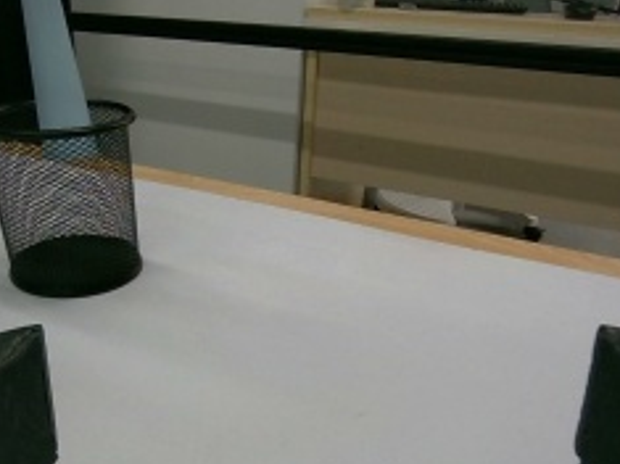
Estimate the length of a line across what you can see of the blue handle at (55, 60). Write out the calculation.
Real span ≈ 2.6 cm
Edge pixels: (29, 65), (74, 58)
Span in the image = √((74 - 29)² + (65 - 58)²) = 46 px
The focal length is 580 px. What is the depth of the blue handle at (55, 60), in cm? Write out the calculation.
Depth = focal length · real span / span in the image = 580 · 2.6 / 46 = 32.8 cm
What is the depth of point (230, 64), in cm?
153.0
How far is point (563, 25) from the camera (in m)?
1.166
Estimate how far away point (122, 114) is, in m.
0.341
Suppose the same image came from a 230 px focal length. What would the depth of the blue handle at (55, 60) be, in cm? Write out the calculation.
Depth = focal length · real span / span in the image = 230 · 2.6 / 46 = 13.0 cm
